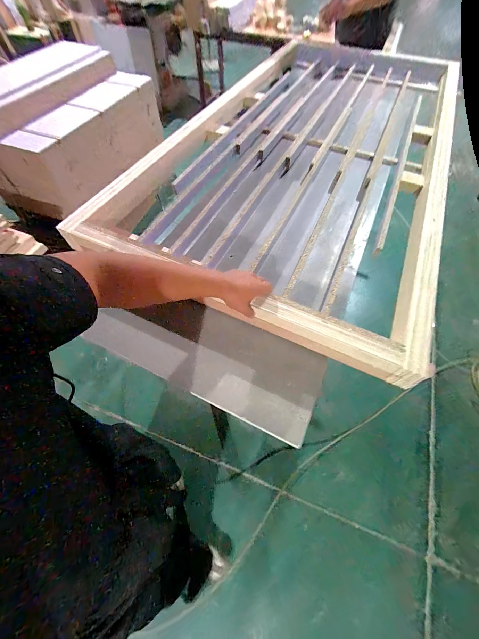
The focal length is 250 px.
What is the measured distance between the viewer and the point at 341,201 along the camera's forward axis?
3.025 feet

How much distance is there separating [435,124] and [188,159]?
1.108 metres

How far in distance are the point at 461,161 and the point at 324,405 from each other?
1660mm

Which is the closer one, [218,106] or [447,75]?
[218,106]

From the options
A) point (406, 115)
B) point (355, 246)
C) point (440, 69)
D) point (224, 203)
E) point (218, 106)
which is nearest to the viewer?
point (355, 246)

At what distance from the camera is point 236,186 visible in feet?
3.257

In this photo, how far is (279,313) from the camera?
0.583 metres

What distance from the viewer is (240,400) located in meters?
0.593

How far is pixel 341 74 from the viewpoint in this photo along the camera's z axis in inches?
54.42

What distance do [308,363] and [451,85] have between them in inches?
66.81

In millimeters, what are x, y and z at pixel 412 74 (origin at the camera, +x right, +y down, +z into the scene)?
(969, -1361, 1386)

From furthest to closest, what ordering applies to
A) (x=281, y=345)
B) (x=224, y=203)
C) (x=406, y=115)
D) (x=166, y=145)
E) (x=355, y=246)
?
1. (x=406, y=115)
2. (x=166, y=145)
3. (x=224, y=203)
4. (x=355, y=246)
5. (x=281, y=345)

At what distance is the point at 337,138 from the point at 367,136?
0.598 ft

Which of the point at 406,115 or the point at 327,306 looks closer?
the point at 327,306

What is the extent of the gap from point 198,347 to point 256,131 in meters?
1.025

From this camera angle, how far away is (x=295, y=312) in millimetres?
585

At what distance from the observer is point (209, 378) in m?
0.610

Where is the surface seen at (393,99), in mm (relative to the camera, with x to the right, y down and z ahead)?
(833, -1187, 1344)

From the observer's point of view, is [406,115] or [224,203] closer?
[224,203]

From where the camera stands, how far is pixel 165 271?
0.459 metres

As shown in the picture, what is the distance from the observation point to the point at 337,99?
50.49 inches

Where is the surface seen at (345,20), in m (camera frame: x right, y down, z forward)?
(0.664, -1.864, 1.558)

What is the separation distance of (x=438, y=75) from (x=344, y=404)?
6.363 feet
